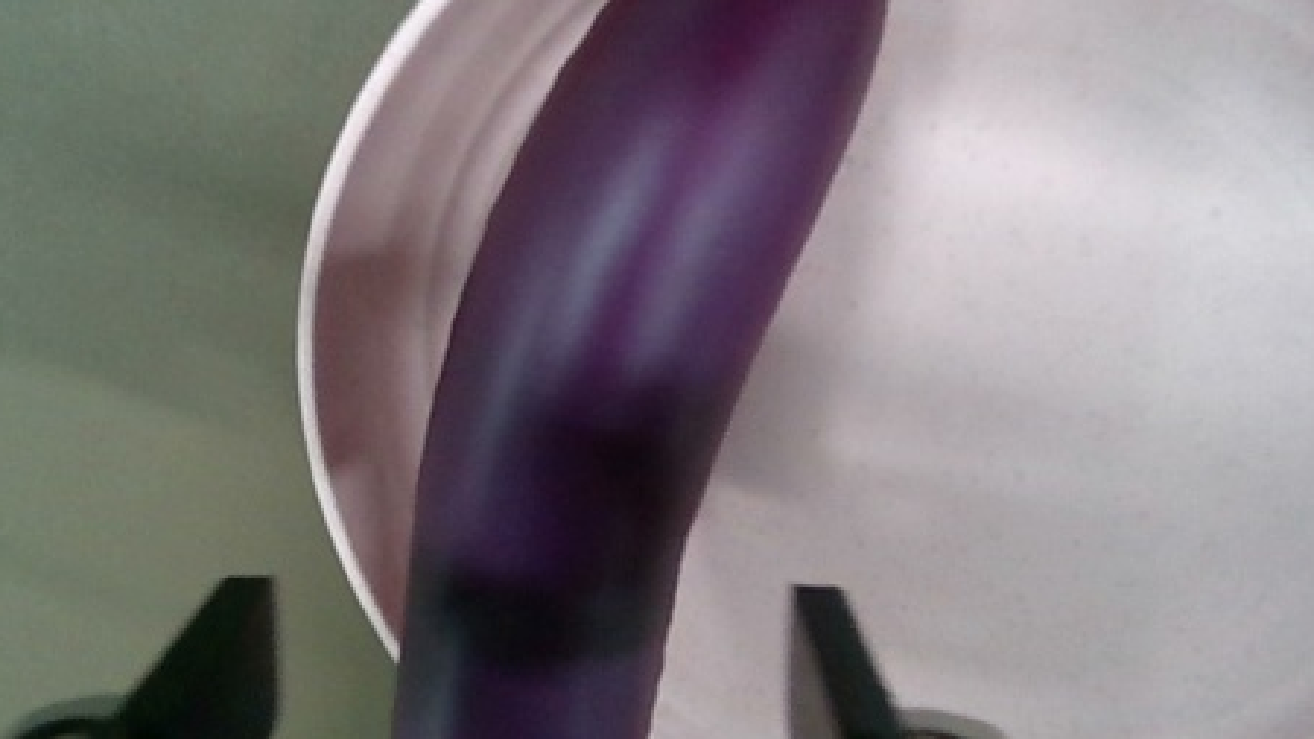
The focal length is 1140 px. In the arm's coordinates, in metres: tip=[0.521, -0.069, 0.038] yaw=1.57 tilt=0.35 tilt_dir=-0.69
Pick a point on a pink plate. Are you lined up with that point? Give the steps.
Pink plate: at (1178, 261)
Going straight down, the gripper lands at: (531, 671)
Gap right in the picture ≈ 0.087 m
Gap up in the picture ≈ 0.056 m
Picture right, in the arm's axes = (cos(yaw), sin(yaw)) = (cos(1.57), sin(1.57)) = (0.001, 1.000)
Picture up, in the arm's axes = (-sin(yaw), cos(yaw)) = (-1.000, 0.001)
Move = gap right * picture right + gap up * picture up = 0.087 * (0.001, 1.000) + 0.056 * (-1.000, 0.001) = (-0.056, 0.087) m
Target = tip + move = (0.521, -0.069) + (-0.056, 0.087) = (0.465, 0.018) m
Distance to move = sqrt((-0.056)^2 + 0.087^2) = 0.103 m
Lined up (within 0.02 m)? 0.103 >= 0.02, so no
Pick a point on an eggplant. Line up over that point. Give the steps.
Eggplant: at (652, 261)
Going straight down, the gripper lands at: (531, 671)
Gap right in the picture ≈ 0.020 m
Gap up in the picture ≈ 0.070 m
Picture right, in the arm's axes = (cos(yaw), sin(yaw)) = (cos(1.57), sin(1.57)) = (0.001, 1.000)
Picture up, in the arm's axes = (-sin(yaw), cos(yaw)) = (-1.000, 0.001)
Move = gap right * picture right + gap up * picture up = 0.020 * (0.001, 1.000) + 0.070 * (-1.000, 0.001) = (-0.070, 0.020) m
Target = tip + move = (0.521, -0.069) + (-0.070, 0.020) = (0.451, -0.049) m
Distance to move = sqrt((-0.070)^2 + 0.020^2) = 0.073 m
Already lined up (within 0.02 m)? 0.073 >= 0.02, so no
